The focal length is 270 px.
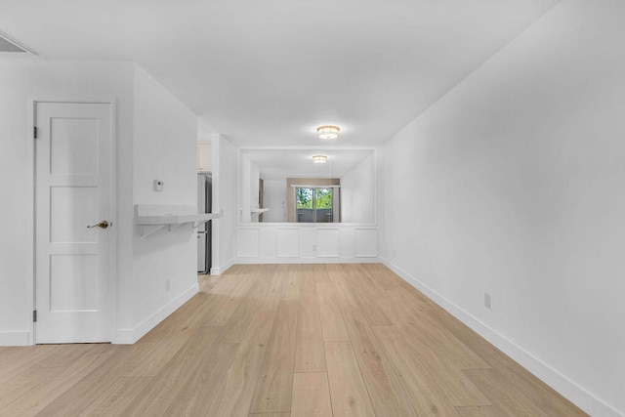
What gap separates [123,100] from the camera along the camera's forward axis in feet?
7.84

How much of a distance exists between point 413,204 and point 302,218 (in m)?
2.48

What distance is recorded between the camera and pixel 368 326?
2.62 metres

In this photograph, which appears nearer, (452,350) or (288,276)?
(452,350)

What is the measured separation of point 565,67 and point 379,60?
126cm

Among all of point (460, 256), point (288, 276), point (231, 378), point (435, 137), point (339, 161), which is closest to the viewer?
point (231, 378)

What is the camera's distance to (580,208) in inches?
62.1

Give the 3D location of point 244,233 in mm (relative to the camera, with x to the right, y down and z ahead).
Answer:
(-1393, 521, 5582)

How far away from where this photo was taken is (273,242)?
5.64 m

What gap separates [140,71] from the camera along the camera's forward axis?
2484 millimetres

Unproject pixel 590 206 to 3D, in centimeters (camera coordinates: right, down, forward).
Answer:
(156, -1, 152)

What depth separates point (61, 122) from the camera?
236 cm

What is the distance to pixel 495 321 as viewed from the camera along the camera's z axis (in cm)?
227

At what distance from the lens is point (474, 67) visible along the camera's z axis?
2.47 m

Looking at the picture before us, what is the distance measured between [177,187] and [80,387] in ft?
6.60

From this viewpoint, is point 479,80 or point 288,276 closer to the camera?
point 479,80

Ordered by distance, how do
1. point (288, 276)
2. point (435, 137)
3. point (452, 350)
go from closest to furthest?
point (452, 350)
point (435, 137)
point (288, 276)

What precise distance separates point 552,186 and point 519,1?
117 cm

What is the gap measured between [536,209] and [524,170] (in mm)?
300

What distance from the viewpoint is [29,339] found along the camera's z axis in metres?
2.30

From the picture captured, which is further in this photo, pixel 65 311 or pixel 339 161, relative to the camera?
pixel 339 161

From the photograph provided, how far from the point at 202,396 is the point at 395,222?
384cm

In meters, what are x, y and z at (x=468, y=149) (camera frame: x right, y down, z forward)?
(1.52, -0.57, 2.65)
